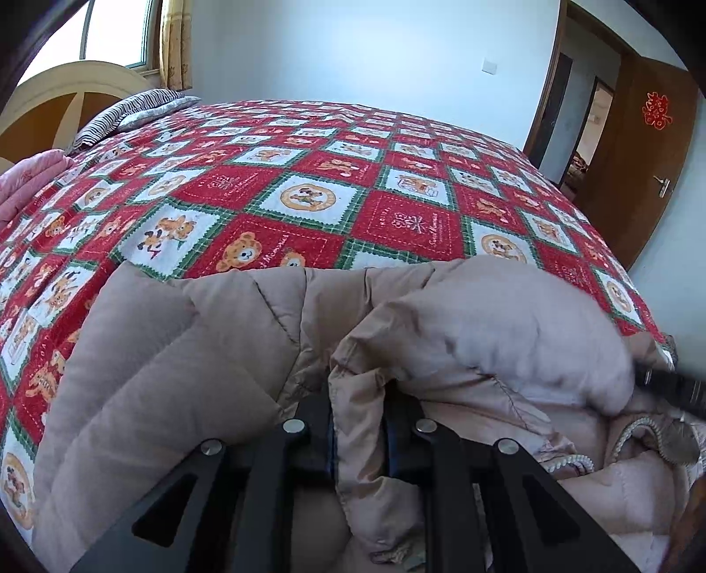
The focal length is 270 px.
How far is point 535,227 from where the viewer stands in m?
0.284

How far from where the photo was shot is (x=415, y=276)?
0.151 m

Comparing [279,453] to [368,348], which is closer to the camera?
[279,453]

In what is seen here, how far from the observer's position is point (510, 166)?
18.97 inches

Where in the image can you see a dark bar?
(671,388)

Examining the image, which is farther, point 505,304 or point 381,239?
point 381,239

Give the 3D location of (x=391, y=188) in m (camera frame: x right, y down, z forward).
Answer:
(0.039, -0.123, 0.274)

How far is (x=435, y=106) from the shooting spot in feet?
4.741

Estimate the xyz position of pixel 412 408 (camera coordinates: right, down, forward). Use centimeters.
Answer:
(1.9, 3.6, 8.6)

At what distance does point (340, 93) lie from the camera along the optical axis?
145.8 centimetres

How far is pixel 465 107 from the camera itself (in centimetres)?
140.4

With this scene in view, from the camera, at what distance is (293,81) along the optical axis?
1.397 m

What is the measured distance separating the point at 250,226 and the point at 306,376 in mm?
143

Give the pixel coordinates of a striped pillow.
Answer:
(128, 110)

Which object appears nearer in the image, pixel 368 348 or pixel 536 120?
pixel 368 348

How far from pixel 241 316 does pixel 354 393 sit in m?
0.059

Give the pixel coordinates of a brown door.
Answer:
[640, 154]

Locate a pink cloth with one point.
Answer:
(27, 181)

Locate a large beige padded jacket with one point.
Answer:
(177, 375)

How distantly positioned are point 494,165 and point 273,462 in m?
0.591

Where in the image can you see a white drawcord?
(648,422)

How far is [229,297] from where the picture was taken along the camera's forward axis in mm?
116

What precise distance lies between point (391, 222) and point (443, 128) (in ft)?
2.537
